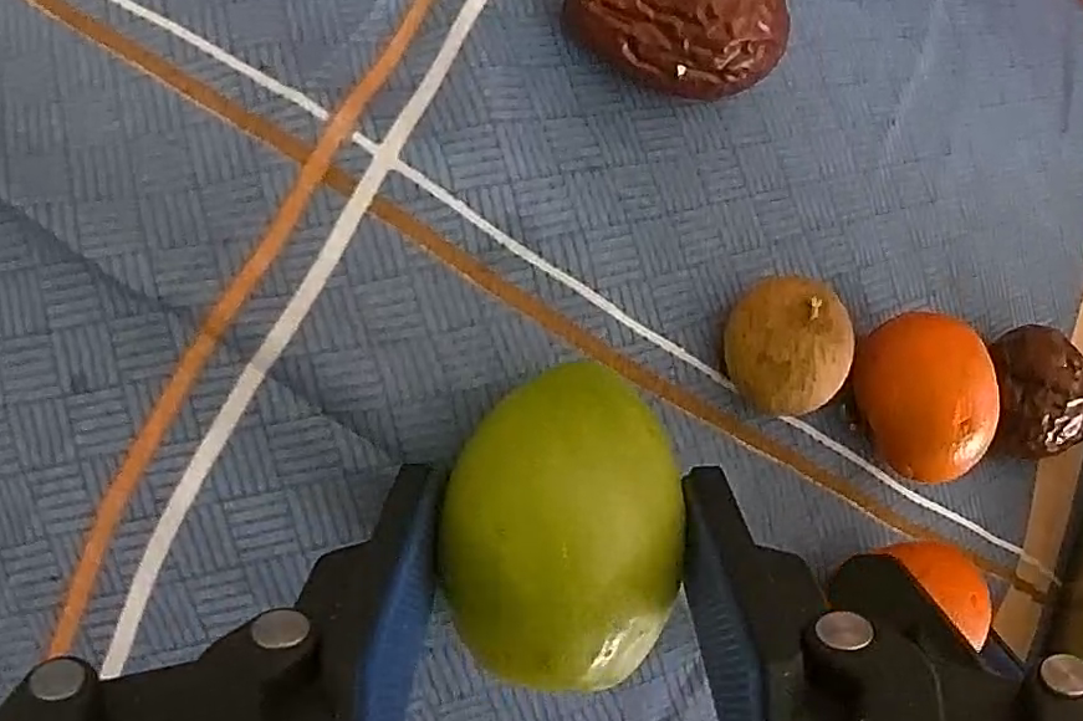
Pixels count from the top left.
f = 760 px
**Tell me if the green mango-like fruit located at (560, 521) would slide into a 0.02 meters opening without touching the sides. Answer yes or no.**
No.

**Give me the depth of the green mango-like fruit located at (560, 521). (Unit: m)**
About 0.101 meters.

